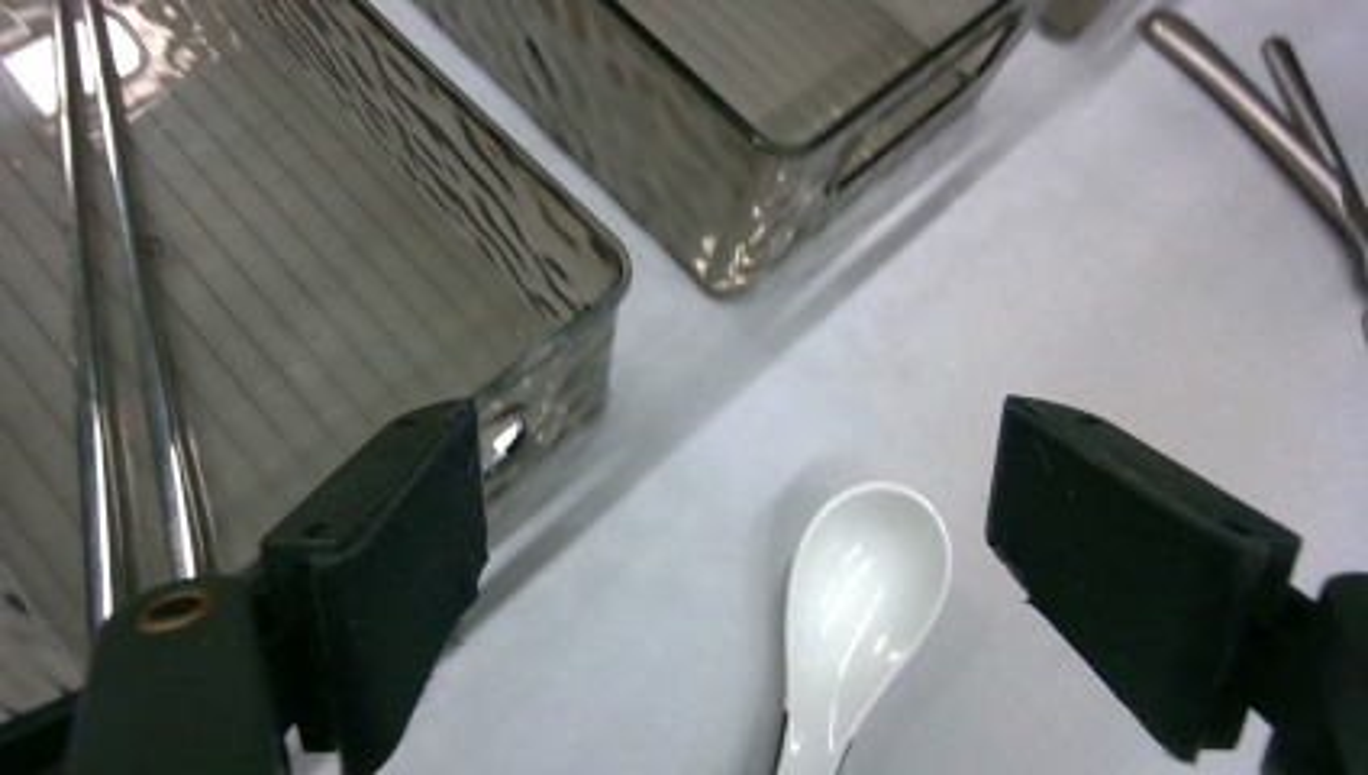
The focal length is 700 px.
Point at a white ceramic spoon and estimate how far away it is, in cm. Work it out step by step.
Location: (856, 608)
Edges: (862, 721), (872, 482)
Span in pixels = √((872 - 862)² + (721 - 482)²) = 239 px
True span ≈ 6.6 cm
Depth = focal length × true span / span in pixels = 700 × 6.6 / 239 = 19.3 cm
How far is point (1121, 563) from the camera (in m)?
0.075
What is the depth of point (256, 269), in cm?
21.4
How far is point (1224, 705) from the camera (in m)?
0.066
